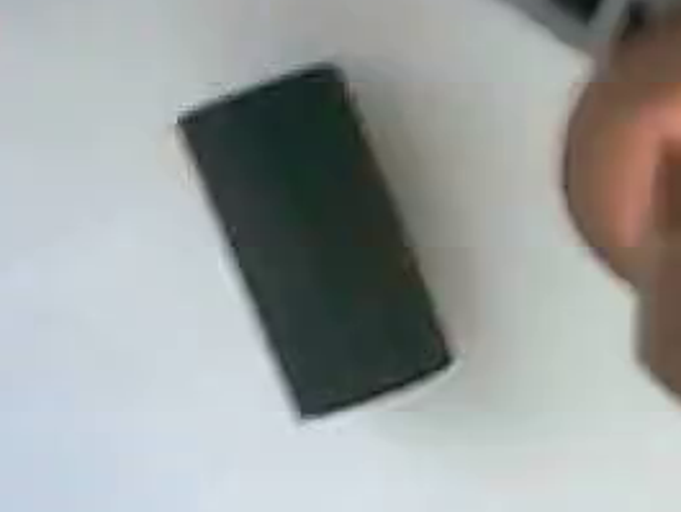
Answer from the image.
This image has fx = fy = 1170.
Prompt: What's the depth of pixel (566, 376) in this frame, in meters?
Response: 0.244 m

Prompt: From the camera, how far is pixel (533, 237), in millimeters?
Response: 249 mm

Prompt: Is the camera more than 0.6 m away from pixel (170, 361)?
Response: No

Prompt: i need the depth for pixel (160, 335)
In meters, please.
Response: 0.236 m

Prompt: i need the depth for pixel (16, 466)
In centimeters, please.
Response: 22.7 cm

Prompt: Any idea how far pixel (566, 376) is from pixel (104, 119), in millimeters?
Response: 108 mm

